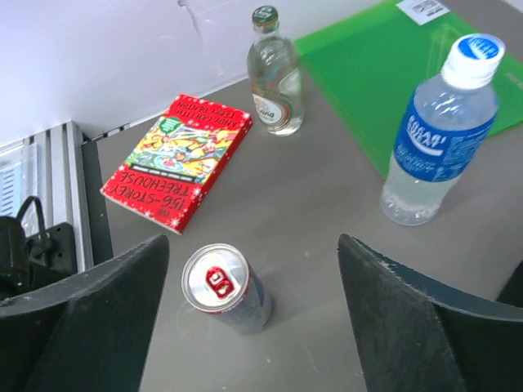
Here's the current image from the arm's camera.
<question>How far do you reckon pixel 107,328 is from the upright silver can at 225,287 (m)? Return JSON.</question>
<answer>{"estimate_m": 0.15}</answer>
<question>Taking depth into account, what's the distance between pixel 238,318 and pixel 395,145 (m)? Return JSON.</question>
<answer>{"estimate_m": 0.21}</answer>
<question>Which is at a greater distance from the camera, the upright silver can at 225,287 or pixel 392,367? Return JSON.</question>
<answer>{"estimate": "upright silver can at 225,287"}</answer>
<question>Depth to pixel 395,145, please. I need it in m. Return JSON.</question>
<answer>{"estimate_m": 0.29}</answer>
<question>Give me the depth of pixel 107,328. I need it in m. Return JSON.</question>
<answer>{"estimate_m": 0.09}</answer>
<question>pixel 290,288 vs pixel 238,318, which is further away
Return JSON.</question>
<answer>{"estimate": "pixel 290,288"}</answer>
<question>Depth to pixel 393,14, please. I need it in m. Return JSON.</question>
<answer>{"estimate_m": 0.54}</answer>
